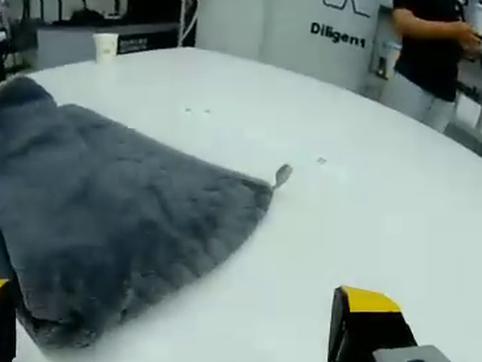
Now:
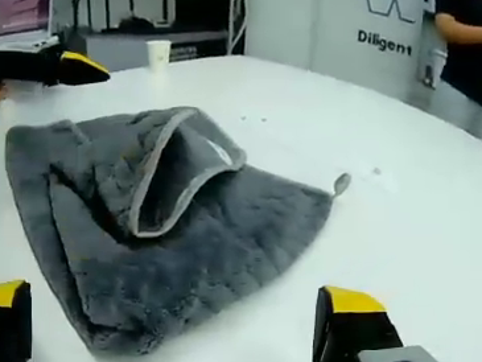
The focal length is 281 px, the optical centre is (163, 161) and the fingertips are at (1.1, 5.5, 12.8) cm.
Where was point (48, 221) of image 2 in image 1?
out of view
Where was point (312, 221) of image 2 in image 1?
[251, 212]
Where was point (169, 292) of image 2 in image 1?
[106, 285]
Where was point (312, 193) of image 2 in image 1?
[252, 184]
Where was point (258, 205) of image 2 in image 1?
[196, 197]
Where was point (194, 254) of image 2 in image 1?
[130, 247]
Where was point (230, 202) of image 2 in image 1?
[168, 195]
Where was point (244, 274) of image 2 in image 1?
[179, 265]
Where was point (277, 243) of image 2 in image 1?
[215, 234]
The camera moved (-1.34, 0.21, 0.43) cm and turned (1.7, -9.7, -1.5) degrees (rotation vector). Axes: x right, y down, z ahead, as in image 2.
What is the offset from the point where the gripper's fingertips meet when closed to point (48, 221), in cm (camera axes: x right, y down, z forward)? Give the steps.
In image 1: out of view, so can't triangulate
Depth by eye ≈ 22.2 cm
Right of the camera ≈ -9.8 cm
Down from the camera ≈ 5.1 cm
Offset = (right, down, depth) - fingertips = (-9.8, 5.1, 22.2) - (1.1, 5.5, 12.8) = (-10.9, -0.4, 9.4) cm
If I closed now, would that point be between the fingertips? no
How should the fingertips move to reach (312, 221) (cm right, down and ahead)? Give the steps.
In image 1: (251, 212)
Lens distortion: too large to triangulate
Depth by eye ≈ 21.5 cm
Right of the camera ≈ 12.9 cm
Down from the camera ≈ 5.2 cm
Offset = (right, down, depth) - fingertips = (12.9, 5.2, 21.5) - (1.1, 5.5, 12.8) = (11.8, -0.3, 8.7) cm
If I closed now, would that point be between the fingertips? no
